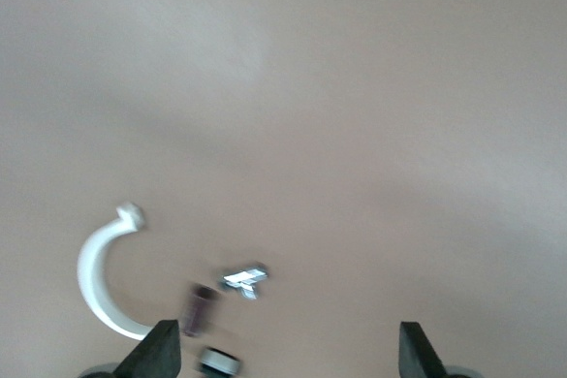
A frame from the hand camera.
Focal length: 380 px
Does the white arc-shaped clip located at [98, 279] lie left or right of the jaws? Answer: left
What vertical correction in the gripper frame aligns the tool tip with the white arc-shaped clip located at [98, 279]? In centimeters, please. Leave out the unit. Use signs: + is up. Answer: -7.2
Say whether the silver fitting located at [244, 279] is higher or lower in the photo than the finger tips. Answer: higher
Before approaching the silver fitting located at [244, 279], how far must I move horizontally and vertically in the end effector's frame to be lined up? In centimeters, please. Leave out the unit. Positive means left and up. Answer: [7.6, -6.3]
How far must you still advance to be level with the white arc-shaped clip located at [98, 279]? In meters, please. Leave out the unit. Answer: 0.329
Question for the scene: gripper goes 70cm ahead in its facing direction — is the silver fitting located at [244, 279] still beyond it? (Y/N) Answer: N
